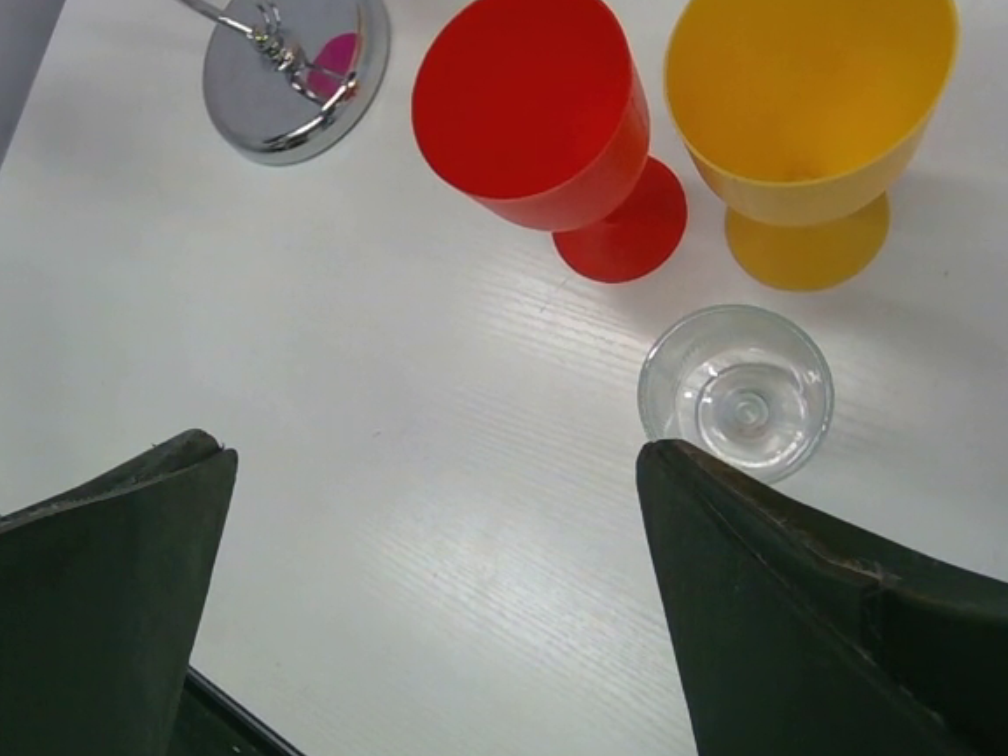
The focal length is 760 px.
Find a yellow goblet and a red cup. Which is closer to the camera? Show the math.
Yellow goblet: at (814, 34), depth ≈ 26.7 cm
Red cup: at (525, 100), depth ≈ 31.5 cm
Comparison: 26.7 < 31.5
Closer to the camera: yellow goblet
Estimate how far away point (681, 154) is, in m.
0.41
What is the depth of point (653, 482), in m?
0.14
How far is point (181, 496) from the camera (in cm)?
12.1
